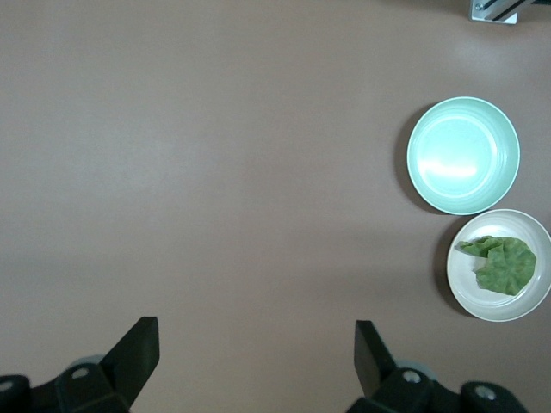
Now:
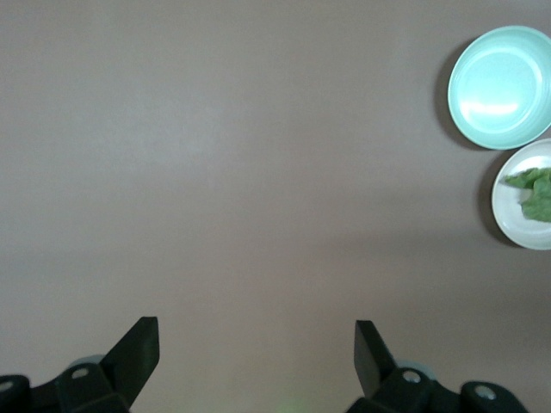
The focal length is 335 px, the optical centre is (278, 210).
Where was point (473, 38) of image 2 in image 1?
[433, 103]
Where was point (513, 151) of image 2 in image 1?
[469, 217]
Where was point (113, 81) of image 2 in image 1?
[56, 103]
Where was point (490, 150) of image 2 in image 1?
[447, 214]
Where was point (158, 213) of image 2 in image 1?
[90, 251]
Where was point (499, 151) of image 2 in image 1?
[456, 216]
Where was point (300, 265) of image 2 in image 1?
[242, 320]
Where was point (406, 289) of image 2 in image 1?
hidden
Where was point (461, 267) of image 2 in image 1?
[413, 334]
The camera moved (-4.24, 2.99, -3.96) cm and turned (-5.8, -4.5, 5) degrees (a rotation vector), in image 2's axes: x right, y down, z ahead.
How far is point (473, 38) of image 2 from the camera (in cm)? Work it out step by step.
Match in image 1: (433, 103)
Lens distortion: small
Corrected for the turn = (433, 103) rotated by (5.8, 4.5, -5) degrees = (461, 43)
Shift in x = 461 - 473 = -12 px
Pixels from centre = 461 - 278 = 183 px
Depth = (focal length × move right - pixels from centre × move ahead) / shift = (335 × (-4.24) - 183 × (-3.96)) / (-12) = (-1420.4 - (-724.68)) / (-12) = -695.72 / (-12) = 58.0 cm
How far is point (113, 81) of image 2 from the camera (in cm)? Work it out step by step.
Match in image 1: (56, 103)
Lens distortion: small
Corrected for the turn = (56, 103) rotated by (5.8, 4.5, -5) degrees = (76, 89)
Shift in x = 76 - 113 = -37 px
Pixels from centre = 76 - 278 = -202 px
Depth = (focal length × move right - pixels from centre × move ahead) / shift = (335 × (-4.24) - (-202) × (-3.96)) / (-37) = (-1420.4 - 799.92) / (-37) = -2220.32 / (-37) = 60.0 cm
